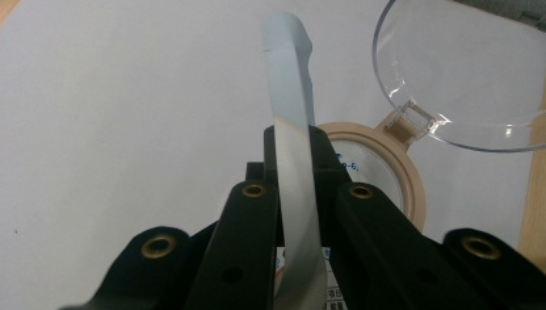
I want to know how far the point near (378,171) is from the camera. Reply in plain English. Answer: From the lens, the point near (378,171) is about 6.2 in away.
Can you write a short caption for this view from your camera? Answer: A black gripper with a pale strip between its jaws reaches over an open container on a white surface.
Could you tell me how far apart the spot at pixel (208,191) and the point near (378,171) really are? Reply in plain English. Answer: A straight line from the spot at pixel (208,191) to the point near (378,171) would be 5.4 in long.
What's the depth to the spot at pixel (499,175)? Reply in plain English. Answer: The spot at pixel (499,175) sits 9.7 in from the camera.
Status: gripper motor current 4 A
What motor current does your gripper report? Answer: My gripper motor current is 4 A.
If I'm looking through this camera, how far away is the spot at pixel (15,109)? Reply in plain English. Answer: The spot at pixel (15,109) sits 9.9 in from the camera.
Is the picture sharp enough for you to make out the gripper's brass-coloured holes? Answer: Yes, the brass-coloured holes are clear enough to make out.
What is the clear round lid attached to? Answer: The tan ring, by a hinge
